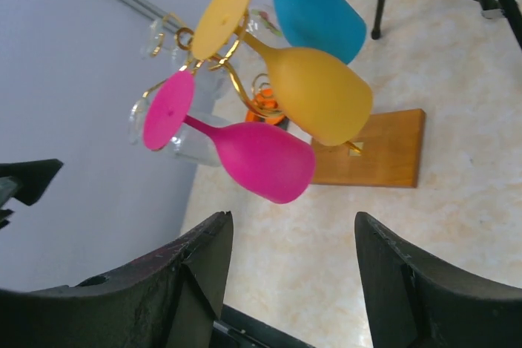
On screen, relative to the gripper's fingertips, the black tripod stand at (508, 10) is higher.
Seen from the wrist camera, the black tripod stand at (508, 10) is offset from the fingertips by 21.0 cm right.
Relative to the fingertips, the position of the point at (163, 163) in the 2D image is higher.
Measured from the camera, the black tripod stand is 31.3 cm away.
